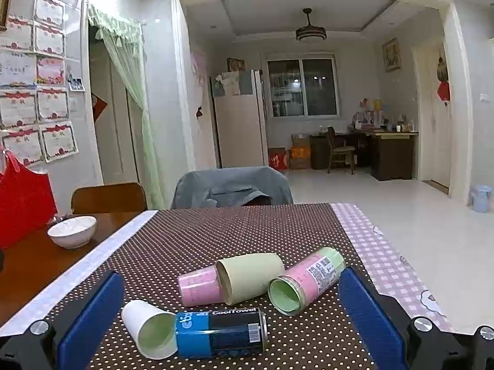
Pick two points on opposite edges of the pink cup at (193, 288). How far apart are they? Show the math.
Real size ≈ 6.6 cm
Endpoints: (179, 292), (219, 283)
Size in pixels = √((219 − 179)² + (292 − 283)²) = 41 px
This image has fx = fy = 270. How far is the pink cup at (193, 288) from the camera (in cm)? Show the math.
Distance = focal length × real size ÷ size in pixels = 270 × 6.6 ÷ 41 = 43.5 cm
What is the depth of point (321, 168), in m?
4.65
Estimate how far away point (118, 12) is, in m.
1.77
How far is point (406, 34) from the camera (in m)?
2.94
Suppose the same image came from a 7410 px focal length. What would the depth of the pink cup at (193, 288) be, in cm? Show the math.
Distance = focal length × real size ÷ size in pixels = 7410 × 6.6 ÷ 41 = 1192.8 cm
